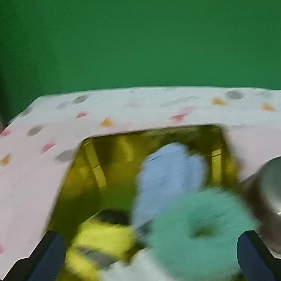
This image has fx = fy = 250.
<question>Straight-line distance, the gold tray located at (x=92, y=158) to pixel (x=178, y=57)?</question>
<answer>26.9 centimeters</answer>
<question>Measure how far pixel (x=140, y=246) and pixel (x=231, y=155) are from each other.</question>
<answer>12.6 centimeters</answer>
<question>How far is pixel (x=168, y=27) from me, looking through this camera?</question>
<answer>43.9 centimeters</answer>
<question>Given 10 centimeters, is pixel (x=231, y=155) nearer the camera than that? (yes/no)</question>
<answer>No</answer>
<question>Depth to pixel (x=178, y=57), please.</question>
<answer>46.4 centimeters</answer>
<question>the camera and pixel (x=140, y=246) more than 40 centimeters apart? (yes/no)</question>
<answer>No</answer>
